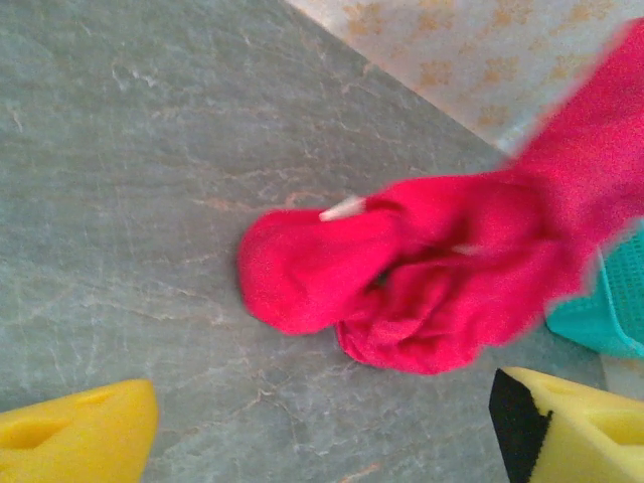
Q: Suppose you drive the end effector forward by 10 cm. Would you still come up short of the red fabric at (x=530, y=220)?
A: yes
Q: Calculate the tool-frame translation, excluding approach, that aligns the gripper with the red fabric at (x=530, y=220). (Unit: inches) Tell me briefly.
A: Shift 5.5 in to the right and 1.2 in down.
